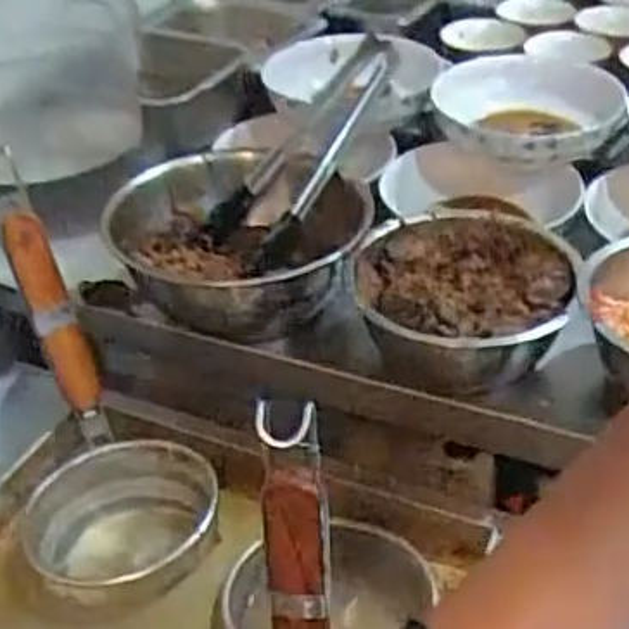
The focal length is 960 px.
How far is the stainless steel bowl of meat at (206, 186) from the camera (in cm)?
75.8
